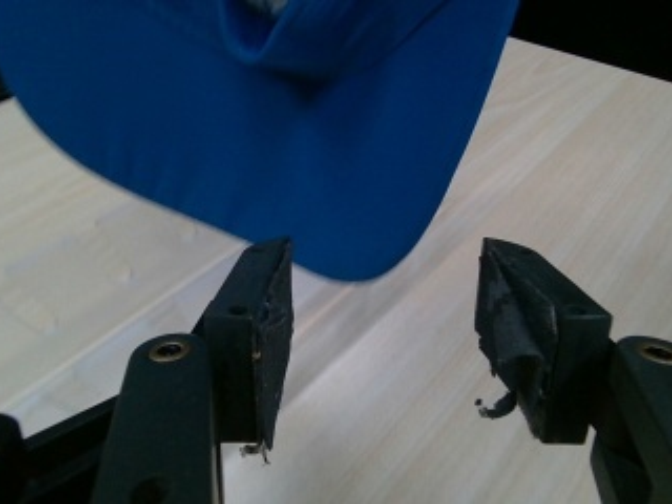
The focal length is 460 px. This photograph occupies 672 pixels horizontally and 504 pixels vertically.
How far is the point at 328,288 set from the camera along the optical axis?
0.835ft

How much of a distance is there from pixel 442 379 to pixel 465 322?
0.035 m

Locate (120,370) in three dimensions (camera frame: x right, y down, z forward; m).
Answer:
(-0.106, 0.059, 0.227)

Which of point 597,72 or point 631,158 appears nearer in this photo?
point 631,158

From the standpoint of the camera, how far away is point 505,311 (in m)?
0.090

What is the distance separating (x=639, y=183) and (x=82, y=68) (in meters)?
0.326

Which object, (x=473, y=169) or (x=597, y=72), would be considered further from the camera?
(x=597, y=72)

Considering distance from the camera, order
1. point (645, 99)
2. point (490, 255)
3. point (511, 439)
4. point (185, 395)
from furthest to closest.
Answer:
point (645, 99)
point (511, 439)
point (490, 255)
point (185, 395)

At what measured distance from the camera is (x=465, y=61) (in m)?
0.123

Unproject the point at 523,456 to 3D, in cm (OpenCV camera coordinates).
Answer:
(8.0, 8.7, 18.9)

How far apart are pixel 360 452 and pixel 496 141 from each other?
24.9 centimetres

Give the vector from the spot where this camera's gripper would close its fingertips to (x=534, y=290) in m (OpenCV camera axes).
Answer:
(0.023, -0.001, -0.033)

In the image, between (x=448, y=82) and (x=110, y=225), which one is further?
(x=110, y=225)

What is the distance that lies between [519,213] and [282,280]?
23.4 cm

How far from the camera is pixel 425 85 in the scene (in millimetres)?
130

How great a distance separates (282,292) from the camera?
9.3 cm

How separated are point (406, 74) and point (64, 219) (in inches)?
10.75

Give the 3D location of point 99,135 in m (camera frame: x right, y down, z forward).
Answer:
(-0.089, -0.044, 0.175)

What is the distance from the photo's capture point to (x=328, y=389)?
0.215 metres

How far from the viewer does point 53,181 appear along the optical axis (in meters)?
0.339

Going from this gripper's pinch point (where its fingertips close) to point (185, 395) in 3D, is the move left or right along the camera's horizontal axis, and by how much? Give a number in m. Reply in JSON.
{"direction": "left", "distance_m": 0.033}

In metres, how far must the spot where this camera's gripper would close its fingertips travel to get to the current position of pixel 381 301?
0.136

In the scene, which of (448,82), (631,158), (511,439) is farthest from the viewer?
(631,158)

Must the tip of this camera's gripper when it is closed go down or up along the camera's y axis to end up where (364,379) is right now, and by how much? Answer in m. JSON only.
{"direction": "down", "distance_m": 0.053}

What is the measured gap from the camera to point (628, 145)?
1.082 feet

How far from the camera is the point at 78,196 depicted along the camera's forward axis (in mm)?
327

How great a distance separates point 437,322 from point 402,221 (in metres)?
0.102
